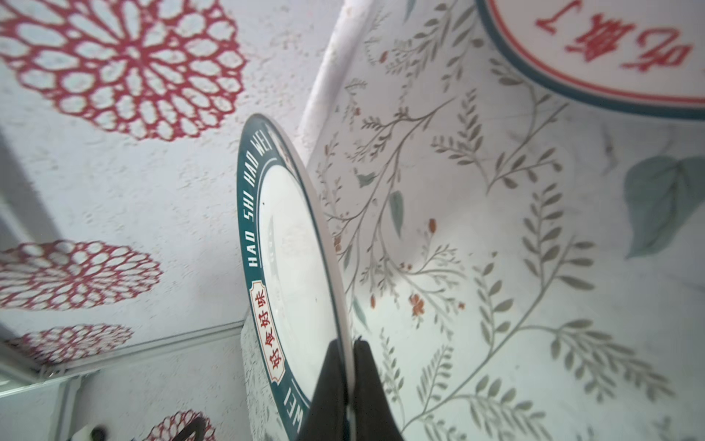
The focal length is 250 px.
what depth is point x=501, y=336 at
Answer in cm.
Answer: Roughly 11.9cm.
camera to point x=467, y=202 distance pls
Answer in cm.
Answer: Roughly 13.3cm.
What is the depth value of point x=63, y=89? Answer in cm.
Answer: Roughly 20.7cm.
